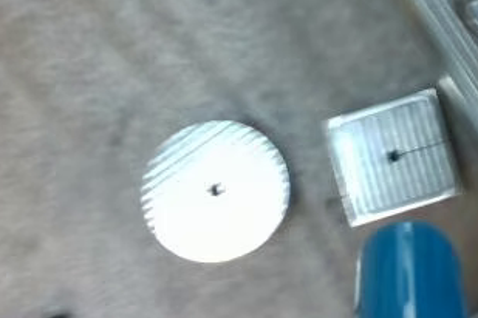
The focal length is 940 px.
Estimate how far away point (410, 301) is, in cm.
12.6
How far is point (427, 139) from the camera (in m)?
0.331
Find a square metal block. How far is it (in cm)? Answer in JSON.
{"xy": [389, 148], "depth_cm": 33.1}
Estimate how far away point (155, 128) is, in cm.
36.1
